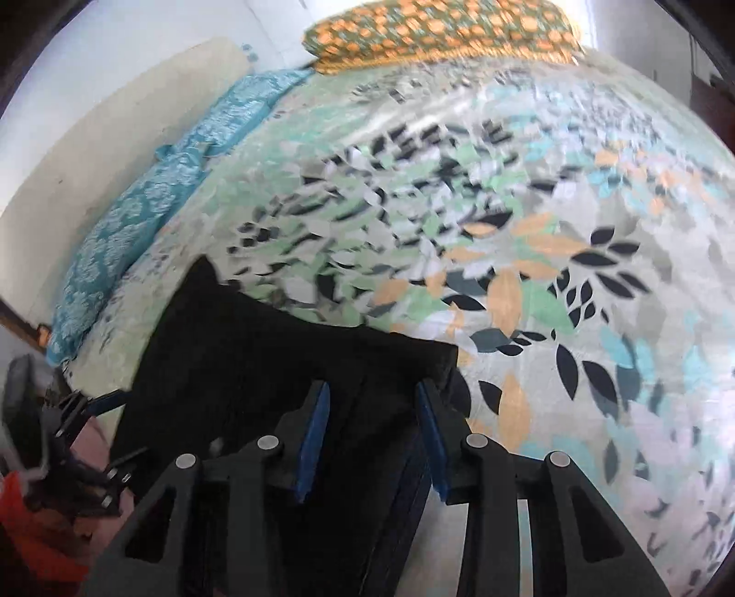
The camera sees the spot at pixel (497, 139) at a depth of 30 cm.
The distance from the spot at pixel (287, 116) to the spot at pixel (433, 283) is 76 cm.
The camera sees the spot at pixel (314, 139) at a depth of 48 cm.
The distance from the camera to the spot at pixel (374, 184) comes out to 34 cm.
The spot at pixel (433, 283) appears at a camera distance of 23 cm.
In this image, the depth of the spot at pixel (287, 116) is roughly 65 cm.
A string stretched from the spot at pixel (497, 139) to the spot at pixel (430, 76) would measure 42 cm.
